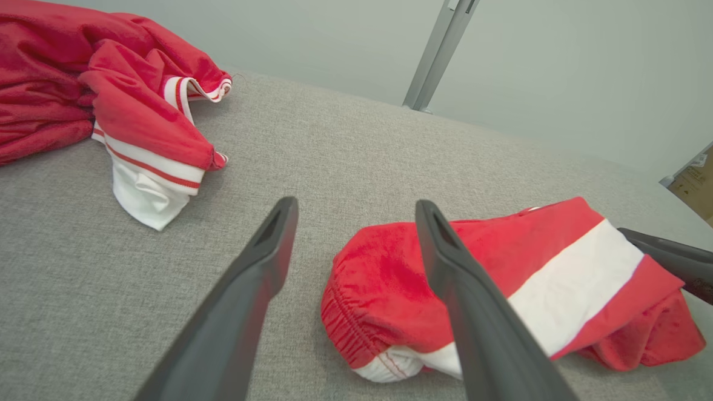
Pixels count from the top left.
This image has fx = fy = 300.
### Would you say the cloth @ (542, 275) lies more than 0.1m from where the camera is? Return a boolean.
True

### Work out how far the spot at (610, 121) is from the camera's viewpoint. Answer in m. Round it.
0.78m.

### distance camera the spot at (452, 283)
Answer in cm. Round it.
8cm.

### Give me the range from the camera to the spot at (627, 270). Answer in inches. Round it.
7in.

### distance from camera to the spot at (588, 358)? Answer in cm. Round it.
19cm.

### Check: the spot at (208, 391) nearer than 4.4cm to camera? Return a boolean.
False

